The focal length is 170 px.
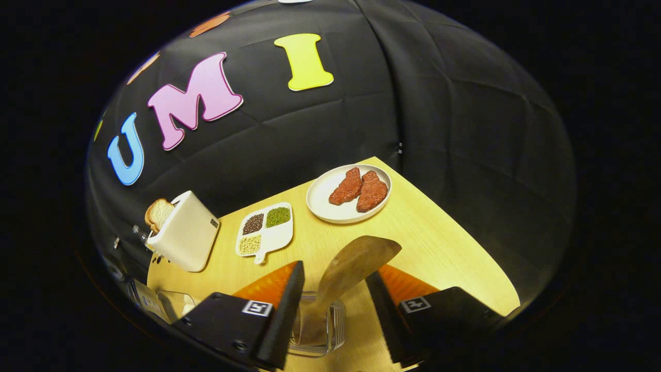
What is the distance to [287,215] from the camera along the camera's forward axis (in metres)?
0.386

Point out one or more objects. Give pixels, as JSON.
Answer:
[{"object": "wooden spoon", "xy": [348, 268]}]

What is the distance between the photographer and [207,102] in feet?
1.147

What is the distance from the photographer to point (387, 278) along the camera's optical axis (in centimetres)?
10.4

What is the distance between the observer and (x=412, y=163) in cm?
74.4

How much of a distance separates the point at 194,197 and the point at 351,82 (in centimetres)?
69.5

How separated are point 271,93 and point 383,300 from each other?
0.610 m

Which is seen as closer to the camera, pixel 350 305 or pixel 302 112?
pixel 350 305

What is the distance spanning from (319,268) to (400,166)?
0.728 m

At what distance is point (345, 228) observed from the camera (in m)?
0.319

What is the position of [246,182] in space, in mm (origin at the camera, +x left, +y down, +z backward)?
(314, -36, -557)

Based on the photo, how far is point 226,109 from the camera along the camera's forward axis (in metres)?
0.398

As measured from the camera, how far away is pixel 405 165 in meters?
0.796

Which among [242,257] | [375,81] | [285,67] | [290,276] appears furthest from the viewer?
[375,81]

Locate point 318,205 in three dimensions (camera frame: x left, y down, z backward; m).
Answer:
(0.031, 0.040, -0.390)

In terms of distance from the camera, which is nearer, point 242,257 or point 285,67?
point 242,257

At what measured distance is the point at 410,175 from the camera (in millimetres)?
801

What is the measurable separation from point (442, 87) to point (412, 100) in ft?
0.545
